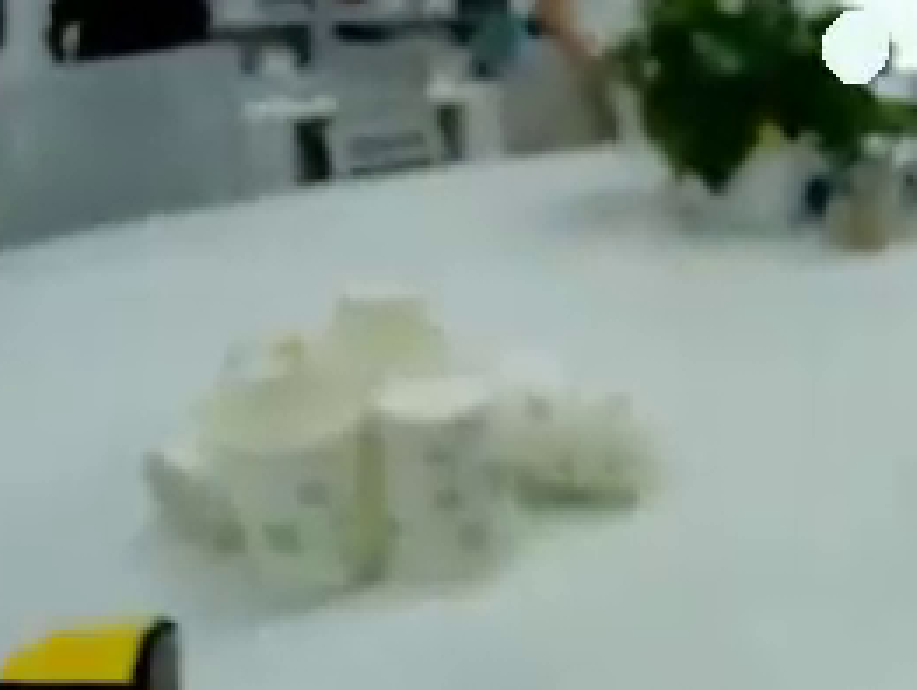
- Set the gripper width for the cup @ <435, 418>: how wide is it, in centimetres? Just the number.
= 5
